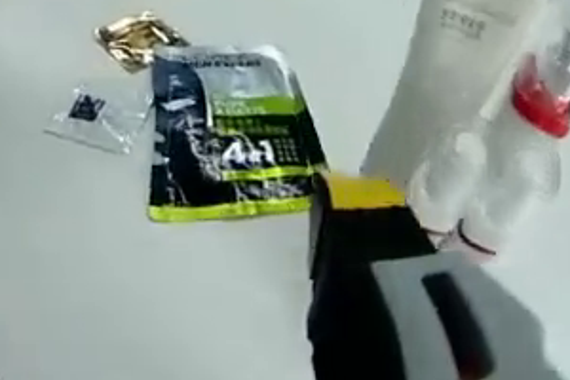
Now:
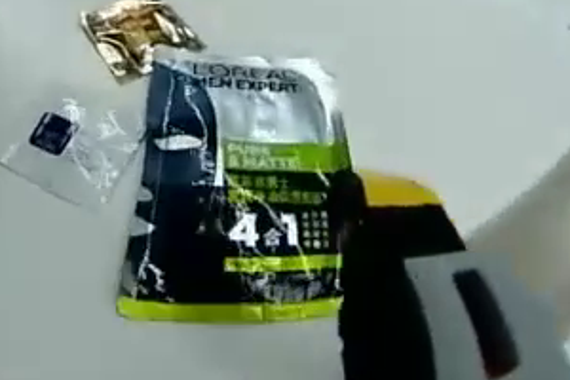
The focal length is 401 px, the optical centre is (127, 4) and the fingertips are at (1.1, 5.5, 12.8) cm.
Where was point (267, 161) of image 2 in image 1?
[243, 110]
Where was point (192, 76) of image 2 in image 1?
[183, 62]
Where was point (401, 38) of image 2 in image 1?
[344, 24]
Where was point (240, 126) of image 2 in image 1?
[221, 89]
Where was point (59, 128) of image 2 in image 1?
[91, 103]
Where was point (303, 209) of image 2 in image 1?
[274, 137]
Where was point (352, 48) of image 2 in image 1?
[308, 36]
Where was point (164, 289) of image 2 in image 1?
[181, 197]
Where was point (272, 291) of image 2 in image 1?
[260, 192]
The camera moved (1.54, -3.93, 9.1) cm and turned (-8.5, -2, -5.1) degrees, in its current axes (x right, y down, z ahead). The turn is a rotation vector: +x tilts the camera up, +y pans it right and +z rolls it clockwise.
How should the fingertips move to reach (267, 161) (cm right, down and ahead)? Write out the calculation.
In image 1: (243, 110)
Lens distortion: too large to triangulate
Depth by eye ≈ 18.7 cm
Right of the camera ≈ 7.2 cm
Down from the camera ≈ 8.2 cm
Offset = (right, down, depth) − fingertips = (7.2, 8.2, 18.7) − (1.1, 5.5, 12.8) = (6.1, 2.7, 5.9) cm
Between the fingers? no
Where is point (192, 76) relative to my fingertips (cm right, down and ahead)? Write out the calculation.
In image 1: (183, 62)
Lens distortion: small
With the camera's turn undone = (183, 62) rotated by (8.5, 2, 5.1) degrees = (194, 8)
Shift in y = 8 − 76 = -68 px
Pixels from centre = 8 − 4 = 4 px
Depth = (focal length × move down − pixels from centre × move ahead) ÷ shift = (401 × (-3.93) − 4 × 9.1) ÷ (-68) = (-1575.93 − 36.4) ÷ (-68) = -1612.33 ÷ (-68) = 23.7 cm
Right of the camera ≈ 4.0 cm
Down from the camera ≈ 4.4 cm
Offset = (right, down, depth) − fingertips = (4.0, 4.4, 23.7) − (1.1, 5.5, 12.8) = (2.9, -1.1, 10.9) cm
Between the fingers? no
